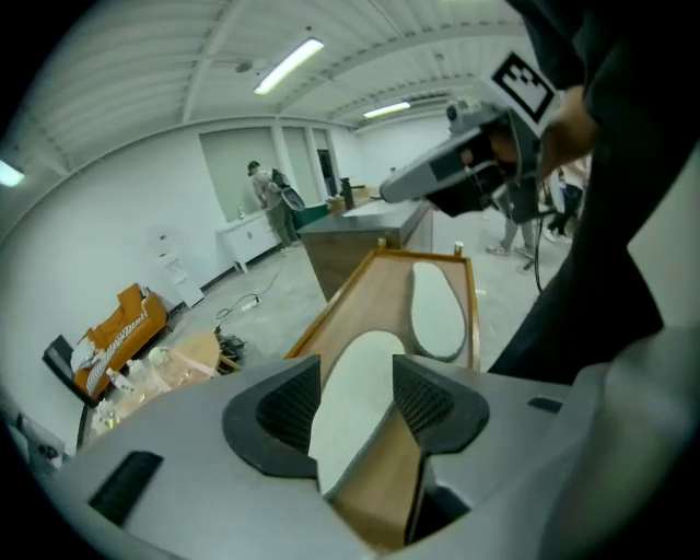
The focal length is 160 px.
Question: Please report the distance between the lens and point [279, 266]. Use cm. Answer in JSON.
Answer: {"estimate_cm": 227.2}

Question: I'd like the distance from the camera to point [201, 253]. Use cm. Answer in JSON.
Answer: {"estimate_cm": 206.7}

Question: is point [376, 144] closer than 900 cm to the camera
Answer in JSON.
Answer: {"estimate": true}

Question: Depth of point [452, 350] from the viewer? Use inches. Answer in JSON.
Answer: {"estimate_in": 8.5}

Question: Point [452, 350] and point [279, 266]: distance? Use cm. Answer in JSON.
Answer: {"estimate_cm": 240.9}

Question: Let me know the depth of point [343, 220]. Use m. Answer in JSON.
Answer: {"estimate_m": 0.691}

